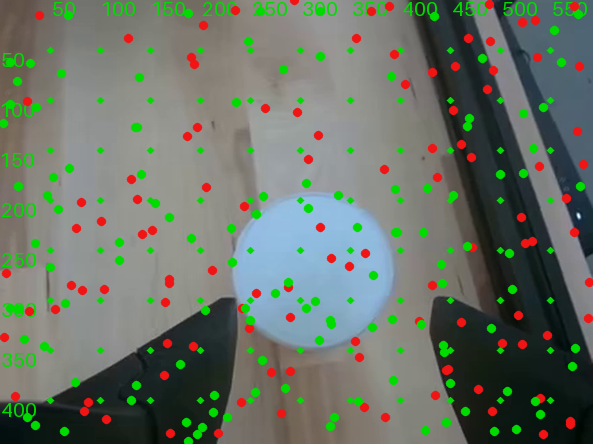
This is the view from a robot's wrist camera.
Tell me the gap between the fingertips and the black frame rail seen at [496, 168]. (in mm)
approx. 126 mm
